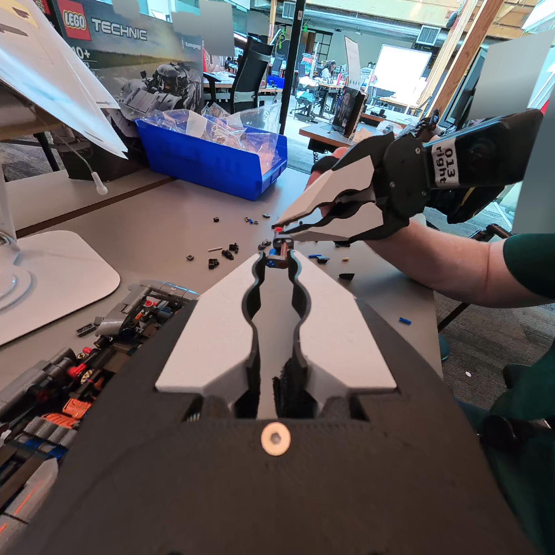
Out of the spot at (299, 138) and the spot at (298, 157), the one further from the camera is the spot at (299, 138).
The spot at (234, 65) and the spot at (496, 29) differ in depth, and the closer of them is the spot at (234, 65).
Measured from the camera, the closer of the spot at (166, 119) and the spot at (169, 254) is the spot at (169, 254).
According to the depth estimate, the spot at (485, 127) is 0.16 m from the camera.
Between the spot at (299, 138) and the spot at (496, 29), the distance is 4.02 m.
